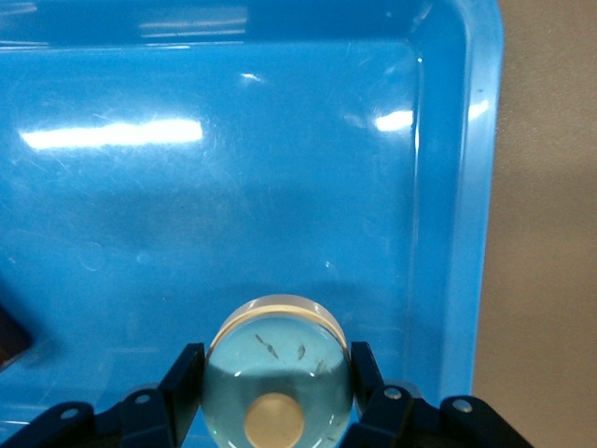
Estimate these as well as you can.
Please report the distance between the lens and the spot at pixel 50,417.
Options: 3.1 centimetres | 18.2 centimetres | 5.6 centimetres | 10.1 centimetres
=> 10.1 centimetres
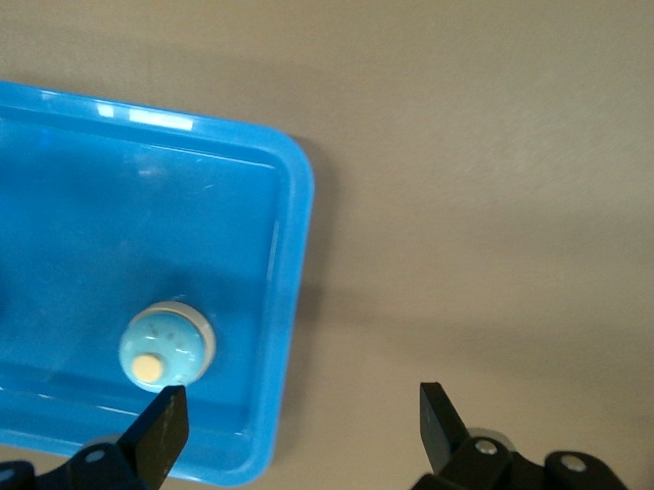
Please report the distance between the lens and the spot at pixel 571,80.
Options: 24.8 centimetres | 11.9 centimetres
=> 24.8 centimetres
